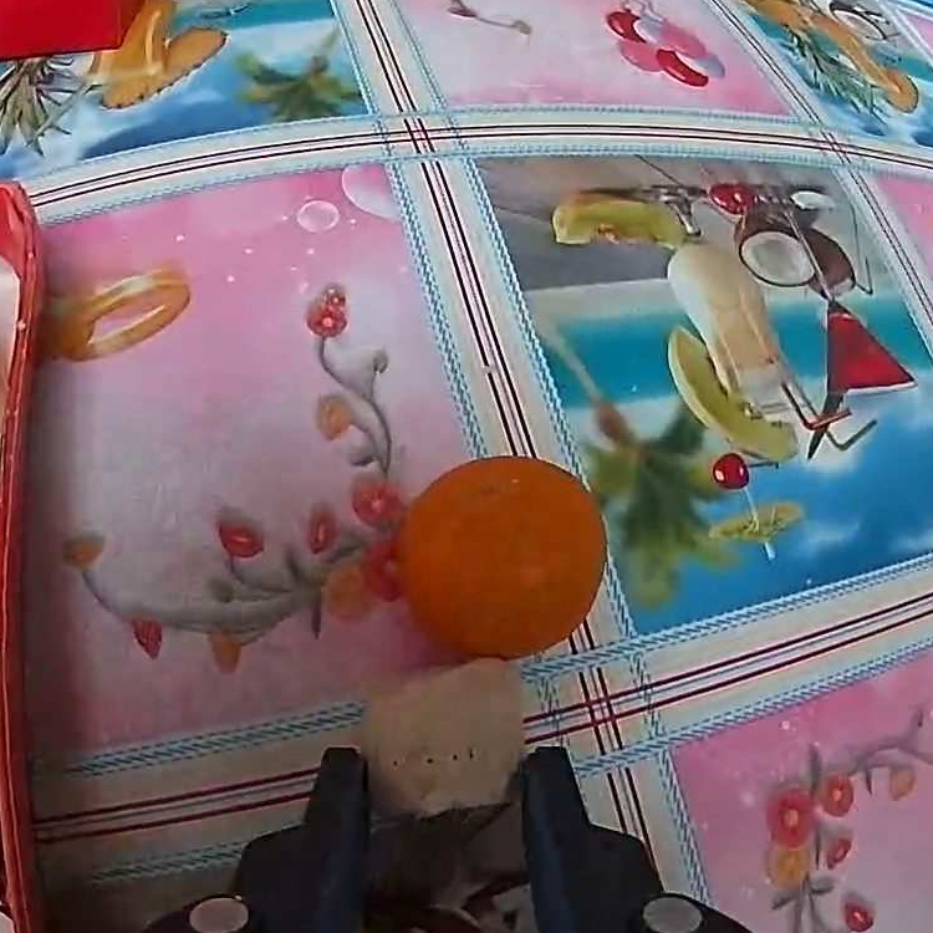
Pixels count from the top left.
how wide would u say the beige cut cane chunk seen at <447, 740> is
Use a full sentence.
The physical width of the beige cut cane chunk seen at <447, 740> comes out to 1.0 in.
Let me know the depth of the beige cut cane chunk seen at <447, 740>. Use a full sentence.
In this image, the depth of the beige cut cane chunk seen at <447, 740> is roughly 4.6 in.
